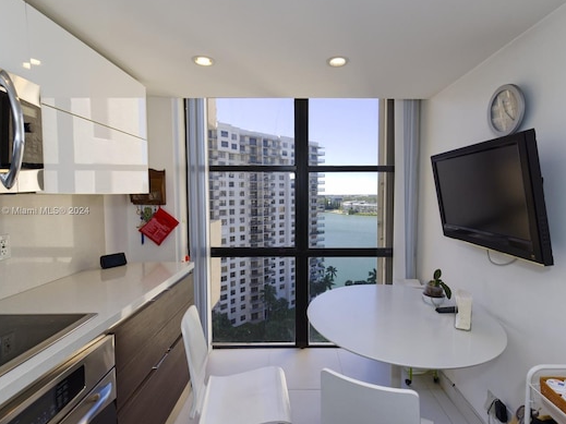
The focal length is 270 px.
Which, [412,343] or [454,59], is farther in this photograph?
[454,59]

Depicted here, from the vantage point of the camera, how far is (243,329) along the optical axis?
299 cm

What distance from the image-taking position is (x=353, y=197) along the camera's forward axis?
9.28 feet

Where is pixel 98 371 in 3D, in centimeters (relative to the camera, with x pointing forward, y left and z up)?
(125, 80, -69)

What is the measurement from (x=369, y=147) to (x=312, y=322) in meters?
1.90

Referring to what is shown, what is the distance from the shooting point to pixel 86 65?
1570 mm

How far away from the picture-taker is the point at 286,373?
2.51m

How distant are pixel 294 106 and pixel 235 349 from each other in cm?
261

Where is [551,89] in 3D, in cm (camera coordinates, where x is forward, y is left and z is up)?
(127, -132, 60)

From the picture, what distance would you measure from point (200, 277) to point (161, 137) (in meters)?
1.36

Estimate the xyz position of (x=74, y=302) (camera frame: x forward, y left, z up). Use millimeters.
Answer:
(1502, 1076, -471)

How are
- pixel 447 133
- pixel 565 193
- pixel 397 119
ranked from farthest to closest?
pixel 397 119, pixel 447 133, pixel 565 193

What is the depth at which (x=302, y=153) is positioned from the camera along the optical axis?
9.17 ft

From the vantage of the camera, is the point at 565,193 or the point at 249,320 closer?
the point at 565,193

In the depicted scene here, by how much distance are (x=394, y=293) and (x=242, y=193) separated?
1718mm

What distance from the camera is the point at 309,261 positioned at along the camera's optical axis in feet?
9.49

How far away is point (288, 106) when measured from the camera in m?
2.80

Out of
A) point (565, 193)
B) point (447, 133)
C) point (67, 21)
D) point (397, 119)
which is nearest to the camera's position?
point (565, 193)

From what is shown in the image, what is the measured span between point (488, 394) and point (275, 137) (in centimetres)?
264

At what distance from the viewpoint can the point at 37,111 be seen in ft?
4.25

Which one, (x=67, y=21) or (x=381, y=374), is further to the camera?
(x=381, y=374)

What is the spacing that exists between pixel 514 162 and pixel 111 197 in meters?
2.81

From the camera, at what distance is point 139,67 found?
1.93m
